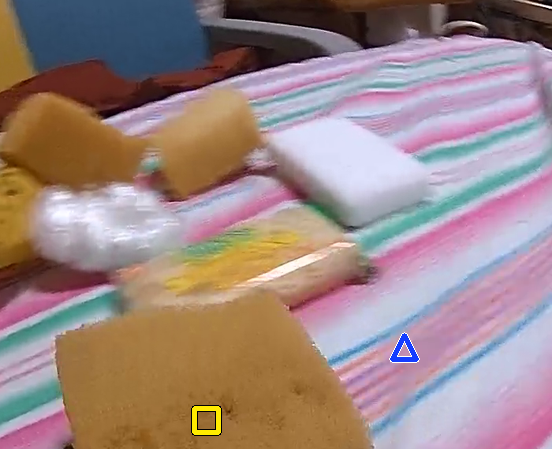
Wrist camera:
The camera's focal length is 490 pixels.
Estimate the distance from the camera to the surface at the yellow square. The camera is 99 mm from the surface at the yellow square.
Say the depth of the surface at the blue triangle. I'd estimate 166 mm.
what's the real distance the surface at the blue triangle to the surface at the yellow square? Just about 91 mm.
